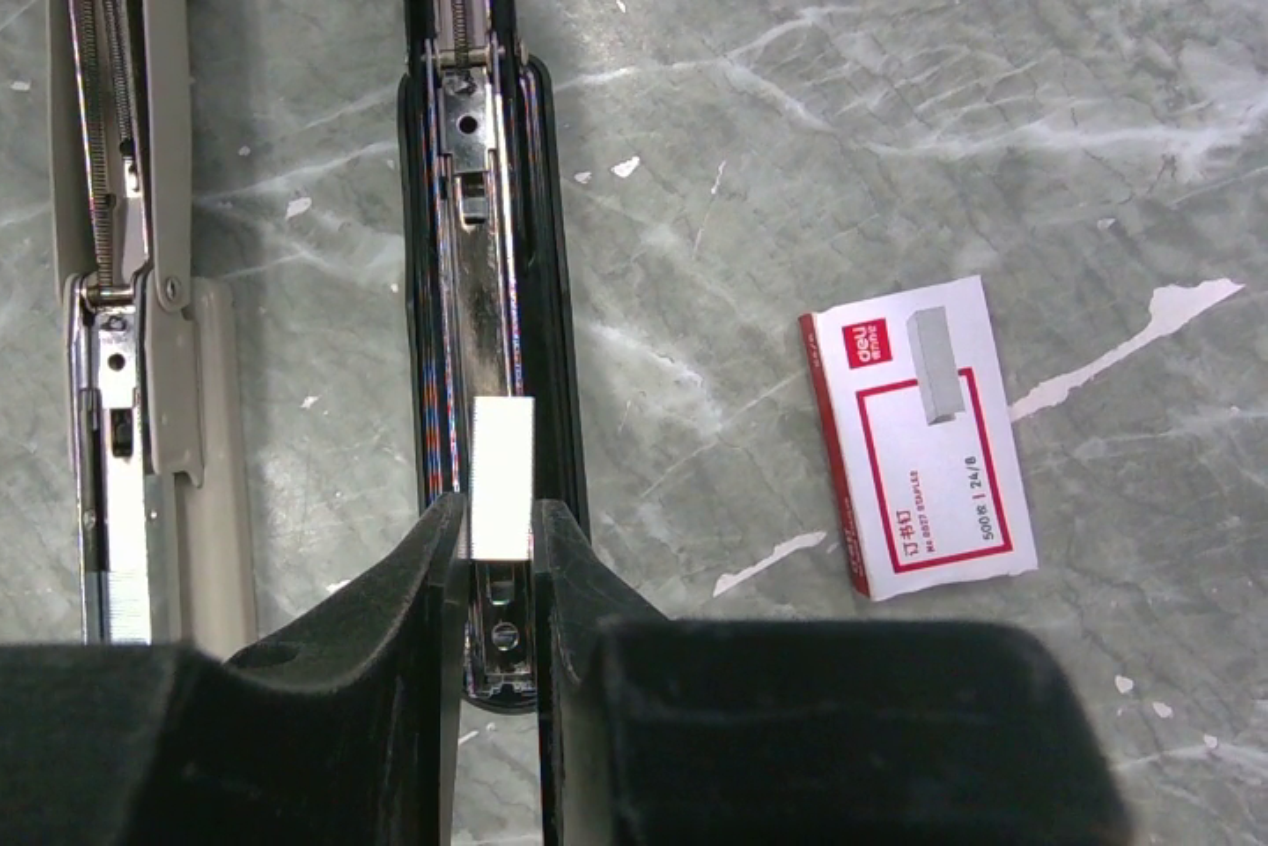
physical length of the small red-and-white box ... 6.6 cm.
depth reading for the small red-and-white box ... 17.3 cm.
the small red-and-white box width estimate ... 4.0 cm.
